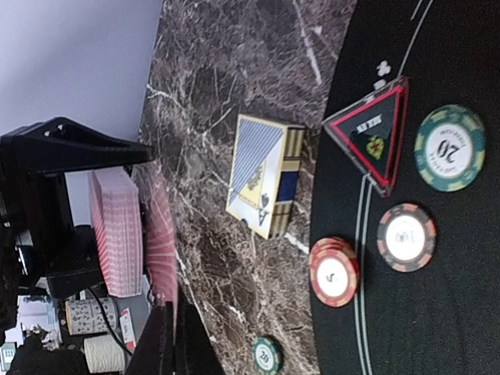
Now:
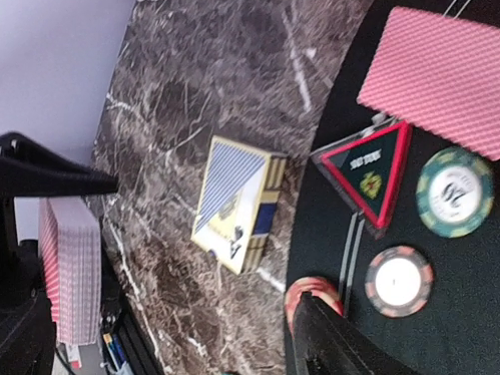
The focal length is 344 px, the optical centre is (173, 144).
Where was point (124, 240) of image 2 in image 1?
[170, 219]
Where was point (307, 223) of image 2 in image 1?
[324, 187]
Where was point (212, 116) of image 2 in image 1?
[239, 97]
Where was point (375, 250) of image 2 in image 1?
[383, 208]
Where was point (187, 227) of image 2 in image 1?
[224, 200]
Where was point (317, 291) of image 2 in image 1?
[334, 250]
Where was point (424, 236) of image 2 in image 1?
[425, 192]
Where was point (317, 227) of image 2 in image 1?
[333, 190]
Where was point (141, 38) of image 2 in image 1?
[173, 29]
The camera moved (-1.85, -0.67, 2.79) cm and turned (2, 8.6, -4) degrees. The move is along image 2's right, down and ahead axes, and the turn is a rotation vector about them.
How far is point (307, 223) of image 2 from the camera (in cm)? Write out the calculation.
Same point in image 1: (324, 187)
Lens distortion: too large to triangulate
Depth ≈ 20.9 cm
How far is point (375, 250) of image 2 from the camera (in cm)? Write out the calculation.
Same point in image 1: (383, 208)
Lens distortion: too large to triangulate
Depth ≈ 16.5 cm
